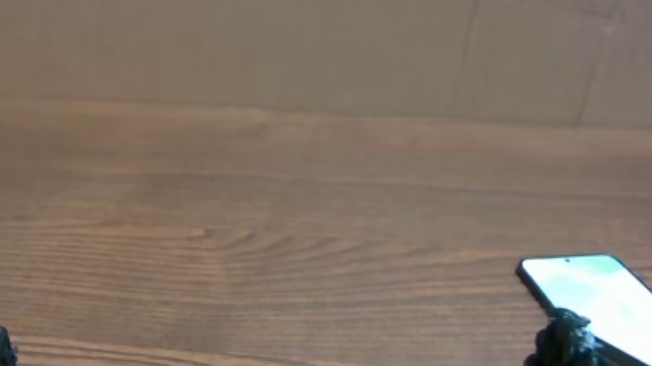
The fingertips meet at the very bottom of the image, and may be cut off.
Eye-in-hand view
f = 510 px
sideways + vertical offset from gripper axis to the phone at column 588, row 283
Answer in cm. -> Right: 22.6 centimetres / down: 14.8 centimetres.
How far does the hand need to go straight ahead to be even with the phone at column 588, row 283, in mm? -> Around 208 millimetres.
